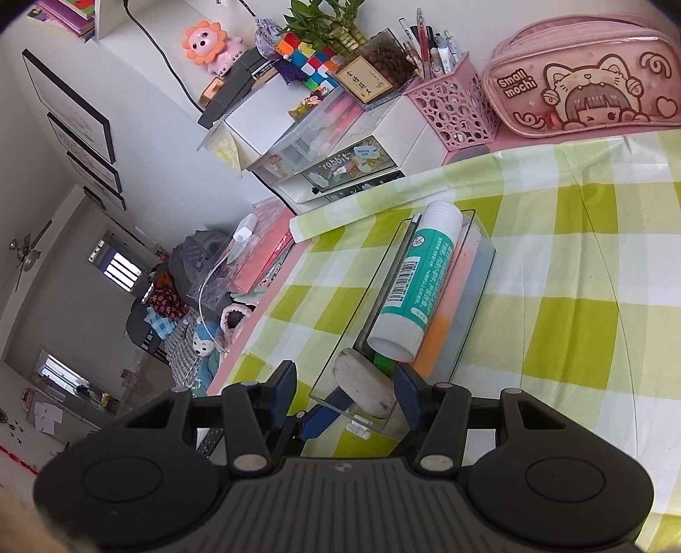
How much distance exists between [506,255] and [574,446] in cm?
19.5

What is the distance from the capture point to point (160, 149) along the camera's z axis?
86.0cm

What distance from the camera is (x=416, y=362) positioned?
0.586 ft

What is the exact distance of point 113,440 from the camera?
52mm

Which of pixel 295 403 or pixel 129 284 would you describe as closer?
pixel 295 403

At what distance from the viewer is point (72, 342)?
129.06 inches

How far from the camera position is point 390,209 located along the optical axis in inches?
14.61

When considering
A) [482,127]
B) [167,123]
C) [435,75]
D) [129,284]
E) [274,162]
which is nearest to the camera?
[435,75]

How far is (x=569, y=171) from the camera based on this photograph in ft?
0.678

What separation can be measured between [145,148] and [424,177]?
1088mm

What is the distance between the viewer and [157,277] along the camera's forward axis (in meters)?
2.804

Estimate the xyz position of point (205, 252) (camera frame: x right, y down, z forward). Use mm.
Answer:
(-359, -111, 774)

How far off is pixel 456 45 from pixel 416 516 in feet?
1.393

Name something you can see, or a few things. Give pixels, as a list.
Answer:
- ceiling fan (26, 255)

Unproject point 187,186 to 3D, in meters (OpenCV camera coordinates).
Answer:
(-0.577, -0.407, 1.036)

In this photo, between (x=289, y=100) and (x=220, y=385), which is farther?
(x=220, y=385)

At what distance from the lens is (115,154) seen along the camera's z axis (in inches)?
42.70

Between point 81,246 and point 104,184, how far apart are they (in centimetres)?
266.4
